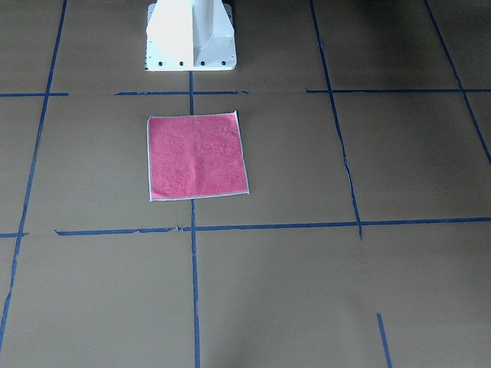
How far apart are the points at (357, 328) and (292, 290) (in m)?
0.154
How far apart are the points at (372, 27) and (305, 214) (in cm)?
69.8
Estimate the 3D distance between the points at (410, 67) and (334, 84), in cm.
25.6
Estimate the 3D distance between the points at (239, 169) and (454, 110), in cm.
65.9
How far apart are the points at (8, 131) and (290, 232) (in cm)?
76.7
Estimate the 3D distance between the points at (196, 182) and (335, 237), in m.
0.361
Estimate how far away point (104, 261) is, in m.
0.793
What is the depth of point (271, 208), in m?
0.863
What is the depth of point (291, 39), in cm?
110.0
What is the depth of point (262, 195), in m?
0.879
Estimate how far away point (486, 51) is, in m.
1.120
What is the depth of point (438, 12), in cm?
118.6
